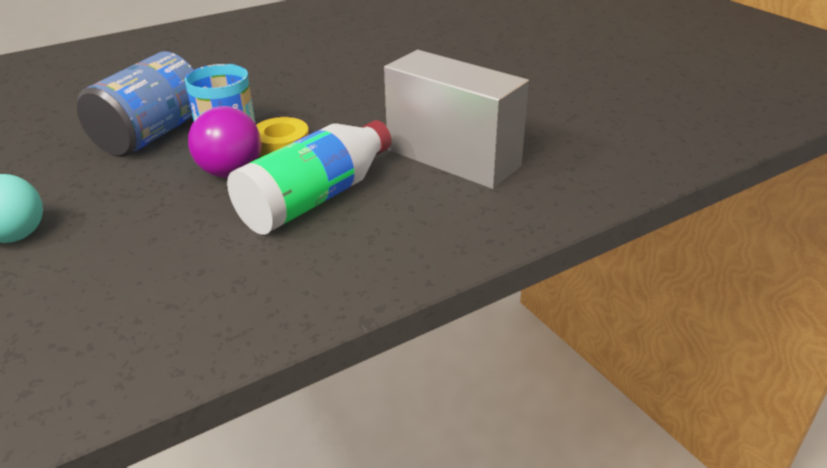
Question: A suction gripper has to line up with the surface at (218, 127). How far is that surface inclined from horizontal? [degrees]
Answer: 38°

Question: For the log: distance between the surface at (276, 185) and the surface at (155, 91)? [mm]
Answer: 220 mm

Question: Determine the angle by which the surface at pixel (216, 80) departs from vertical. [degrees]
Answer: 0°

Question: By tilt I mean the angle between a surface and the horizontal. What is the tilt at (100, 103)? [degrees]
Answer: 89°

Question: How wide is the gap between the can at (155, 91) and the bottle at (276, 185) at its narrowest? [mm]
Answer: 149 mm

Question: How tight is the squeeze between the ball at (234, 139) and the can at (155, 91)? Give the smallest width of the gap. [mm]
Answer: 58 mm

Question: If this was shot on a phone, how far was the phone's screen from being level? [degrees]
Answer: 54°

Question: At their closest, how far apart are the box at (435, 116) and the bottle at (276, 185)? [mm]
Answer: 20 mm

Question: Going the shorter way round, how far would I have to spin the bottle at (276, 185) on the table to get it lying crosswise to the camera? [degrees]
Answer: 48°

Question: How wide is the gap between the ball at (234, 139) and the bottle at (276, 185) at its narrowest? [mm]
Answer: 34 mm

